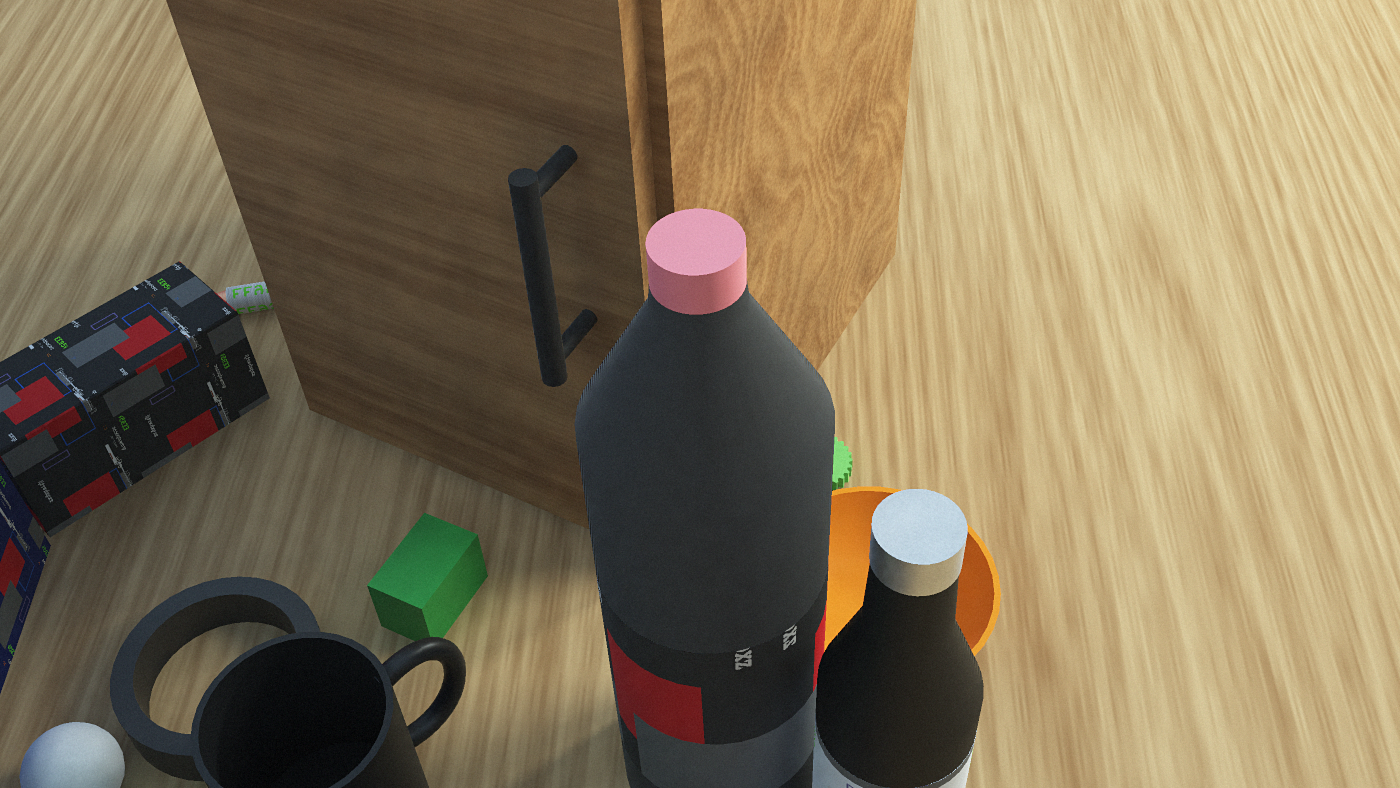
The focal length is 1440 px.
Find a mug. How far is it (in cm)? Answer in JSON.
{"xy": [319, 715], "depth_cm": 64.5}
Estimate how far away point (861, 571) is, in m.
0.720
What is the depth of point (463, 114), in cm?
57.2
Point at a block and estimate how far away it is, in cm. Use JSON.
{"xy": [428, 579], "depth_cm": 68.9}
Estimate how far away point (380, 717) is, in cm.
63.8
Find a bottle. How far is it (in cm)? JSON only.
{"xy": [709, 521], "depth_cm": 45.8}
